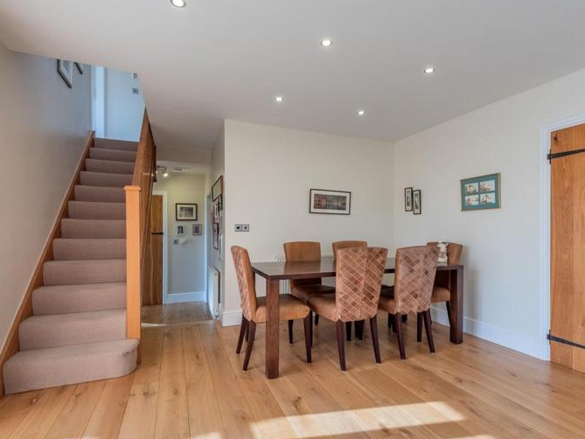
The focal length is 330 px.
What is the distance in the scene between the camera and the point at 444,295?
325 centimetres

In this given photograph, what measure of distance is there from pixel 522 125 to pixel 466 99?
22.6 inches

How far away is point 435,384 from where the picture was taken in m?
2.34

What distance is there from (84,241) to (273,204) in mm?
2087

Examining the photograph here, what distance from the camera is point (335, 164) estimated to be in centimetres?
455

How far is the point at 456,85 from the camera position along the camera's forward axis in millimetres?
2918

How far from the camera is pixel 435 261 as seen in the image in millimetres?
2921

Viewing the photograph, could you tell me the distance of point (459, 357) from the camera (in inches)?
112

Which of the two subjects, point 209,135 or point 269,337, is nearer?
point 269,337

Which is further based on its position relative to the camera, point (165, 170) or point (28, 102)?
point (165, 170)

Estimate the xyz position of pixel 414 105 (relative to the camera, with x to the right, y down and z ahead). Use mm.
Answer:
(1305, -1199, 3419)

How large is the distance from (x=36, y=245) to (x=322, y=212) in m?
3.08

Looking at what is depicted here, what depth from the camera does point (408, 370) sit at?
2600 mm

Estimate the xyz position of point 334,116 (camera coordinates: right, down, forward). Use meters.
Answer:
(0.51, -1.19, 3.82)

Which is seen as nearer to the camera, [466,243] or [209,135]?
[466,243]

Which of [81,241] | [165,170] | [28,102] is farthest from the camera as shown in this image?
[165,170]

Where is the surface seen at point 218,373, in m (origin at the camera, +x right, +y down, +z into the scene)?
(-0.58, 1.24, 2.61)

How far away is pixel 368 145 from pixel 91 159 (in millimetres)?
3872

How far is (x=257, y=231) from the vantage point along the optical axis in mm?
4141

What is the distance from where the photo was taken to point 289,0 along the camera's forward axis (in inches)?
74.3

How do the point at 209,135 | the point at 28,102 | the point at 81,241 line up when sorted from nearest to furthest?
1. the point at 28,102
2. the point at 81,241
3. the point at 209,135

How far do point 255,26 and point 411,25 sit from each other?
994 mm

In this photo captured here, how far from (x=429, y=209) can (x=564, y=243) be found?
62.6 inches
